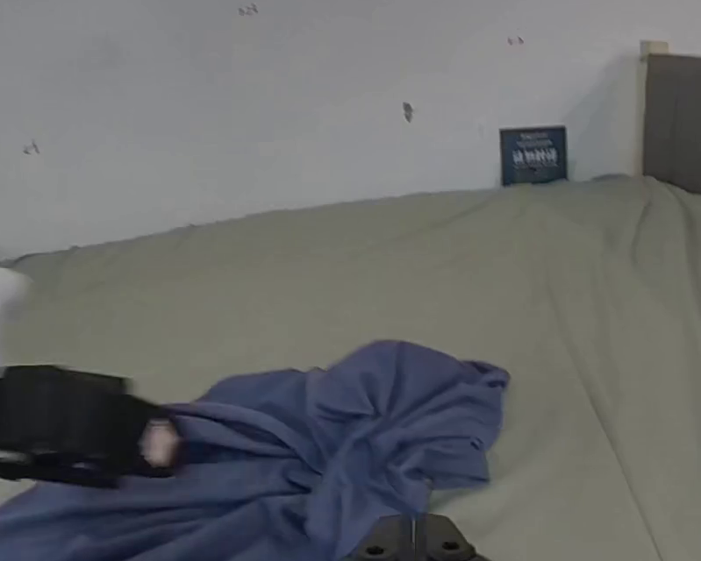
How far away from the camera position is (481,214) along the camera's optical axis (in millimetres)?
916

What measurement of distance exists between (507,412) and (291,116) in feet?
3.046

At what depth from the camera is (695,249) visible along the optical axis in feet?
2.093

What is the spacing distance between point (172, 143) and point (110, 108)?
0.193 metres

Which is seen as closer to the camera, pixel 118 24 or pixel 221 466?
pixel 221 466

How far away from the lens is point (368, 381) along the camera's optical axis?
41.3 centimetres

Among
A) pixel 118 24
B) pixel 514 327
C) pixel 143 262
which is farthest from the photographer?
pixel 118 24

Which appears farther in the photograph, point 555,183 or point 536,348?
point 555,183

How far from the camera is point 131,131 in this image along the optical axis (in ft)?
3.772

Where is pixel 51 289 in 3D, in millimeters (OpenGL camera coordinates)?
(-607, -11, -903)

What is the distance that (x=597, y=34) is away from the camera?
105.2 centimetres

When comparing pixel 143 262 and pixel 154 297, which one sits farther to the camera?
pixel 143 262

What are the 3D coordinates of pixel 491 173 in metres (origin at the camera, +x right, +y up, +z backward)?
(0.352, 0.276, -1.209)

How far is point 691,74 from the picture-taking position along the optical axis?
2.694 feet

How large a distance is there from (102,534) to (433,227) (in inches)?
28.02

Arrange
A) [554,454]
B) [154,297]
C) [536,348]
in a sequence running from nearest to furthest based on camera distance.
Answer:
[554,454] < [536,348] < [154,297]

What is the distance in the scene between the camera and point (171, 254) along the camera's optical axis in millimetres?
961

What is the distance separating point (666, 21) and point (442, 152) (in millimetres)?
715

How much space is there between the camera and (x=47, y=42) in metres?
1.048

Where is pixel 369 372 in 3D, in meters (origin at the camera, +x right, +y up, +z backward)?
(0.016, -0.078, -0.418)

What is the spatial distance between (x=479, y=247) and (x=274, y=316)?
0.343m

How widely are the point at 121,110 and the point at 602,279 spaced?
113.0 centimetres

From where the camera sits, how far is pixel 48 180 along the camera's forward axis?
1.193 metres
